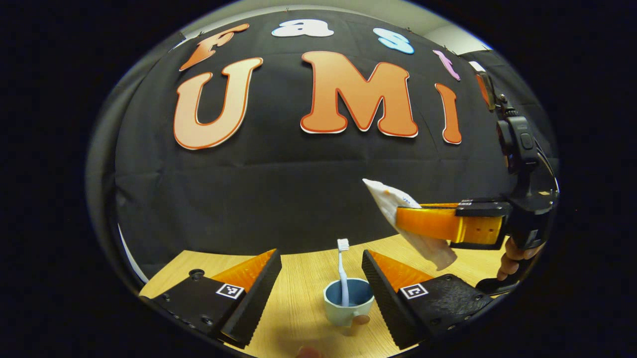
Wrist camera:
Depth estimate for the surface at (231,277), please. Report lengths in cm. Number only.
8.0

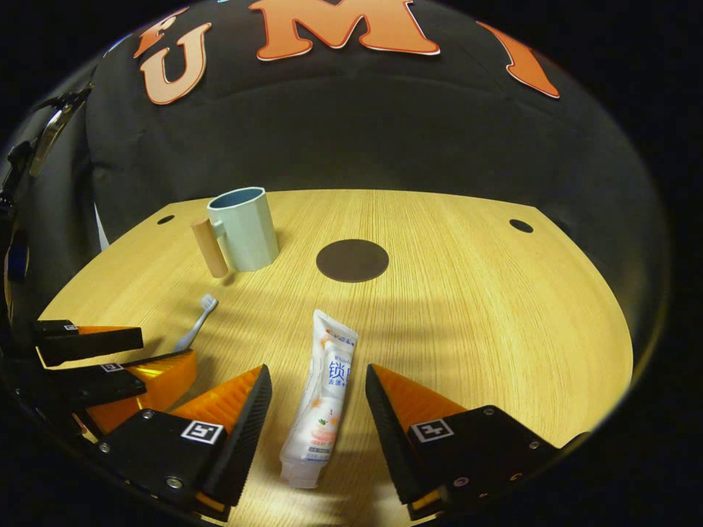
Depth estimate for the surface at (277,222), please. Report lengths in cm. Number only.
39.4

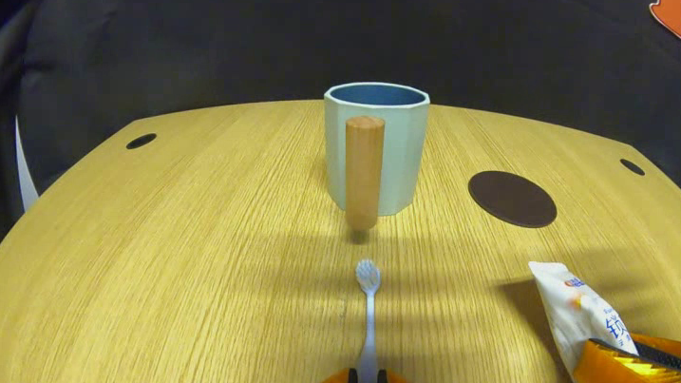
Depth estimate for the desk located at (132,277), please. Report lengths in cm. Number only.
19.5

